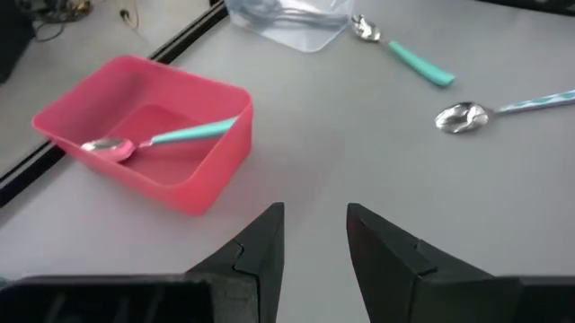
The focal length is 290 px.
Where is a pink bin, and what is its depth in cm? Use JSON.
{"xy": [138, 100], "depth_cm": 37.0}
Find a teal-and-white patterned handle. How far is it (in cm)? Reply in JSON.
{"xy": [522, 107], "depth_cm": 35.5}
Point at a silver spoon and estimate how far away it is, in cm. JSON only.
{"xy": [437, 76], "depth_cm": 38.2}
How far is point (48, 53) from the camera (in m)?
2.022
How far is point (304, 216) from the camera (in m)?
0.281
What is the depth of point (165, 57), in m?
0.426
